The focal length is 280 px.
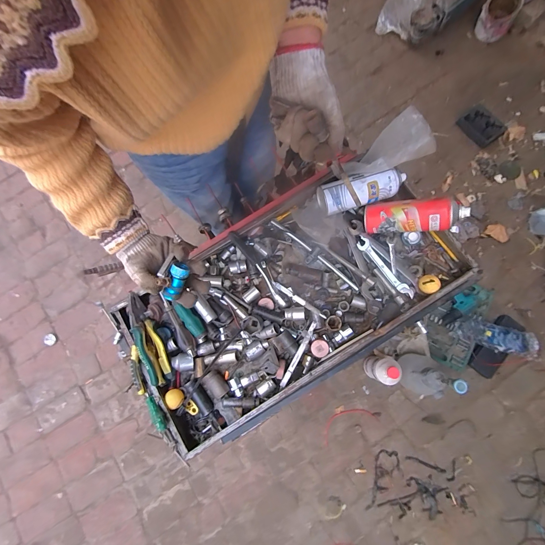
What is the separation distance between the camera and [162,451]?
1171mm

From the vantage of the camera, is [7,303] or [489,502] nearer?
[489,502]

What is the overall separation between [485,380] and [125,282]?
168.4 centimetres

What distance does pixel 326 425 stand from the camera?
116.2 cm

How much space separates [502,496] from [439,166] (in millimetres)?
1420

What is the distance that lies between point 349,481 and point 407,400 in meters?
0.401

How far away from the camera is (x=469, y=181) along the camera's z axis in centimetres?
134.0

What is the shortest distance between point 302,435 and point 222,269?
0.893 m

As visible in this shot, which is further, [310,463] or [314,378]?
[310,463]

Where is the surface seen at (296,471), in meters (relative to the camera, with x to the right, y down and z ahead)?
(0.098, 0.808, 1.122)

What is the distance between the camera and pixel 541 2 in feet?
4.309

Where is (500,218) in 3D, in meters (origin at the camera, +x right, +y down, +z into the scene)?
(1.069, -0.251, 1.294)

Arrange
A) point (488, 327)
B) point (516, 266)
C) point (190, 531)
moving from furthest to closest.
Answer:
1. point (516, 266)
2. point (488, 327)
3. point (190, 531)

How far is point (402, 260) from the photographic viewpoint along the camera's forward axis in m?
0.618

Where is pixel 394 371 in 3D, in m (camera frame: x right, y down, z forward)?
(0.434, 0.354, 0.986)

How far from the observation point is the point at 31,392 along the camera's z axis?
1219 mm

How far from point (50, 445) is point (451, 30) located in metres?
2.674

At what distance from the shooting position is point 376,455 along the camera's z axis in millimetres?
1130

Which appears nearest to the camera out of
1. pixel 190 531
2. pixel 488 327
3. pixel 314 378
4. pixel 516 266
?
pixel 314 378

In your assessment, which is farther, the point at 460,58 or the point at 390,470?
the point at 460,58

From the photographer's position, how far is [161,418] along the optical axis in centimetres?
52.2

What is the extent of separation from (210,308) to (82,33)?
49.1cm

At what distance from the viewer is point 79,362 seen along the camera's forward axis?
4.078ft
